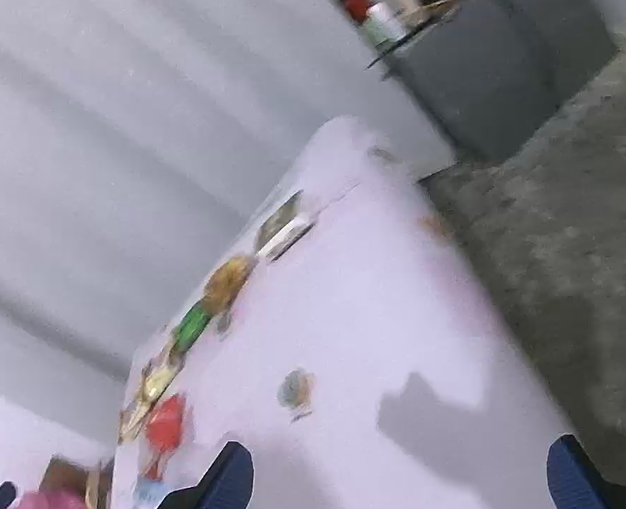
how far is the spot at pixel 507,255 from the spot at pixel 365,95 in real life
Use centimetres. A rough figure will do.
54cm

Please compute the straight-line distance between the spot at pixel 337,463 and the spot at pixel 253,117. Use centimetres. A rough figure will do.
94cm

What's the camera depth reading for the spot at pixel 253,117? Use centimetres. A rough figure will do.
106cm

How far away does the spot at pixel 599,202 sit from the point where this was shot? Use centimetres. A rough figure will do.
76cm

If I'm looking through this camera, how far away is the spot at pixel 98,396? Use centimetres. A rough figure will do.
131cm

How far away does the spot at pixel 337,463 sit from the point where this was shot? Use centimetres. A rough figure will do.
26cm

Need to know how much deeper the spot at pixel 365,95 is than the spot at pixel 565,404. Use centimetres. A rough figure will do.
48cm

